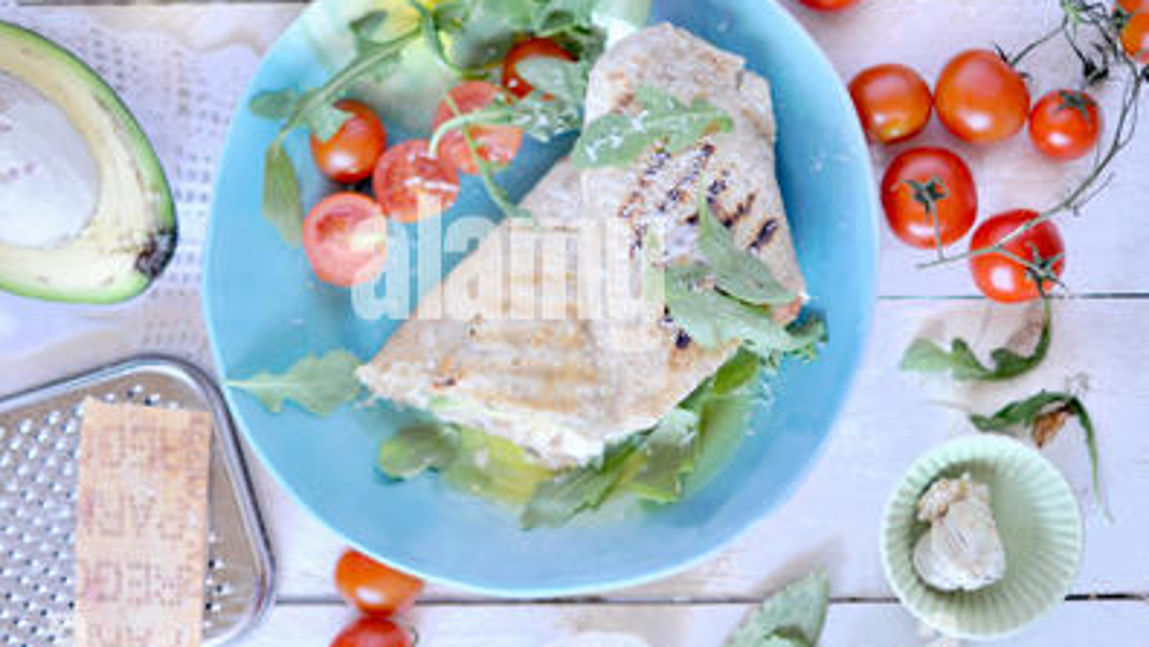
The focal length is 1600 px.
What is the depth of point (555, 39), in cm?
56.1
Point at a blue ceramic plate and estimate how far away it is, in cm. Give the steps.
Pixel: (326, 314)
Endpoints: (309, 506), (779, 7)
Size in the image = √((779 - 309)² + (506 - 7)²) = 685 px
True size ≈ 23.8 cm
Distance = focal length × true size / size in the image = 1600 × 23.8 / 685 = 55.6 cm
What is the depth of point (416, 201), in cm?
55.4
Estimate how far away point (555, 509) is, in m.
0.553
